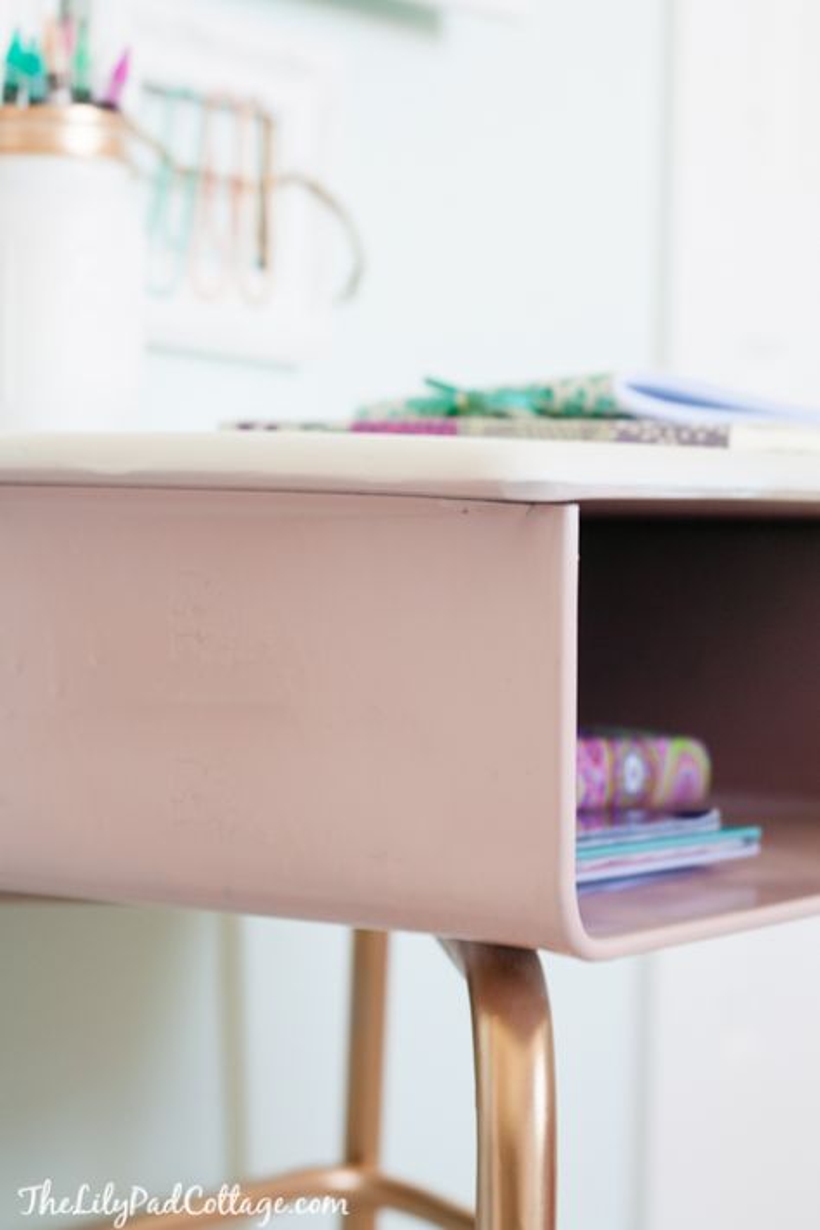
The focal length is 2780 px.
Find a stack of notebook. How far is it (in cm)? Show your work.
Pixel: (649, 808)
Edges: (578, 777), (756, 853)
Apparent span = √((756 - 578)² + (853 - 777)²) = 194 px
Actual span ≈ 7.5 cm
Depth = focal length × actual span / apparent span = 2780 × 7.5 / 194 = 107.5 cm
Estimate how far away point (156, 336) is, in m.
1.347
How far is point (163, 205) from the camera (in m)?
1.342
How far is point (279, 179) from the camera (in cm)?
137.8
